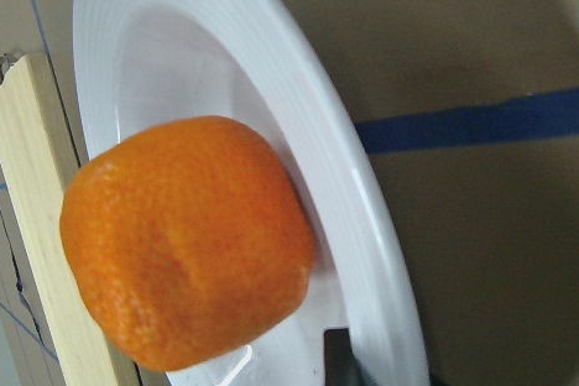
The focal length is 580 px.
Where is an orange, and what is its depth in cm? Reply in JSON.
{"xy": [188, 238], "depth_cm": 14.7}
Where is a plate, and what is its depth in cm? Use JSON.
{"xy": [186, 35], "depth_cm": 18.8}
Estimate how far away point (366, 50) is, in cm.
15.7
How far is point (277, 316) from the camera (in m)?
0.16
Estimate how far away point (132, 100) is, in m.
0.23
